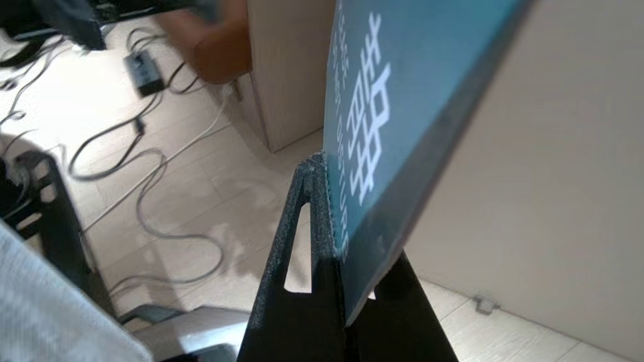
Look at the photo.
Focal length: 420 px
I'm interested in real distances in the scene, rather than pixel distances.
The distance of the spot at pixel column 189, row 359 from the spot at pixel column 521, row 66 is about 0.66 meters.
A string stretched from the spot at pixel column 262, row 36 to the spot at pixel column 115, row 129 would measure 0.72 meters.
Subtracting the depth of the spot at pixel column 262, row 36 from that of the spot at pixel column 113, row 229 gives 0.16 meters.
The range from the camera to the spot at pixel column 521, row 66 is 0.48 meters.
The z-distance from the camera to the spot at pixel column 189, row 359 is 0.69 meters.
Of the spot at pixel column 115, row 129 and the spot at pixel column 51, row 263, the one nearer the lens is the spot at pixel column 51, row 263.
